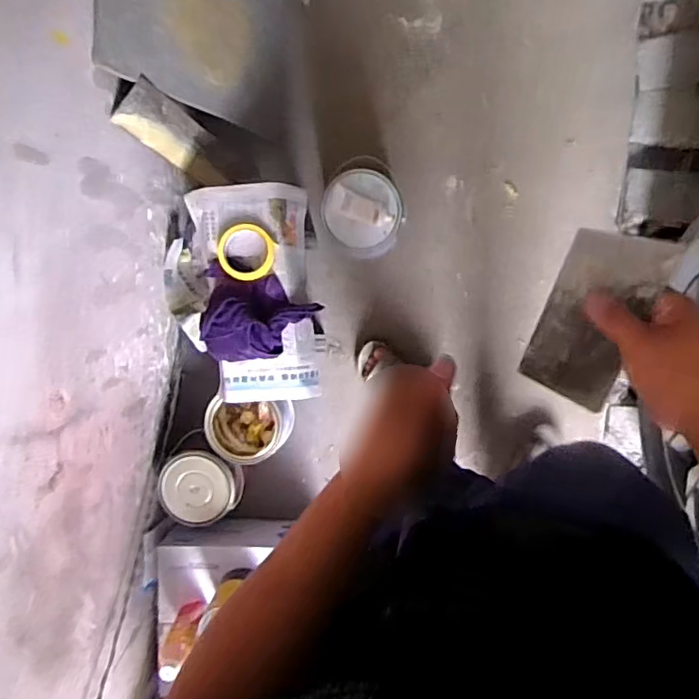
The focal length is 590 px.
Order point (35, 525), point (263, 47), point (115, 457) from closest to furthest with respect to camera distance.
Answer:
point (35, 525) → point (115, 457) → point (263, 47)

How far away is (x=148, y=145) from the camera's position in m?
1.03

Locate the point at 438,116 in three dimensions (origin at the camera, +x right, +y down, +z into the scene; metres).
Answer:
(0.189, -0.494, 1.257)

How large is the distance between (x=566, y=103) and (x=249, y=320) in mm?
812

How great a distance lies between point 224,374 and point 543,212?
751 millimetres

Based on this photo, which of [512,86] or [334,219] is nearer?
[334,219]

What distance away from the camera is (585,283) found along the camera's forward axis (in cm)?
44.9

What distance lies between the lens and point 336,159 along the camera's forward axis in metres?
1.28

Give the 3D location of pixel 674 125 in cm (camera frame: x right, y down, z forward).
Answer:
(69.0, -47.7, 126.0)

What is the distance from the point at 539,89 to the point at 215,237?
2.448ft

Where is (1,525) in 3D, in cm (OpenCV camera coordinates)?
(-43.2, 21.9, 73.6)

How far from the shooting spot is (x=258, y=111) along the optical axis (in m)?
1.19

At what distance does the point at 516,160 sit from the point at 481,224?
0.15m

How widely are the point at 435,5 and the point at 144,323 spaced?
879mm

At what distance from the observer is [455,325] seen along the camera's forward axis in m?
1.29

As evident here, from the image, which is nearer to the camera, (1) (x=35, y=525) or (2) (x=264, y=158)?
(1) (x=35, y=525)

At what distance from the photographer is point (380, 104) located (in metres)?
1.26

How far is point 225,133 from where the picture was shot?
44.57 inches

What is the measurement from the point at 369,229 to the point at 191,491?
63.1 cm

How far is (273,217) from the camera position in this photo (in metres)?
1.04

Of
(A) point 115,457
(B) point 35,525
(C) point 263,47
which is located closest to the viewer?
(B) point 35,525

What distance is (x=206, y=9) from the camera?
107.3 cm
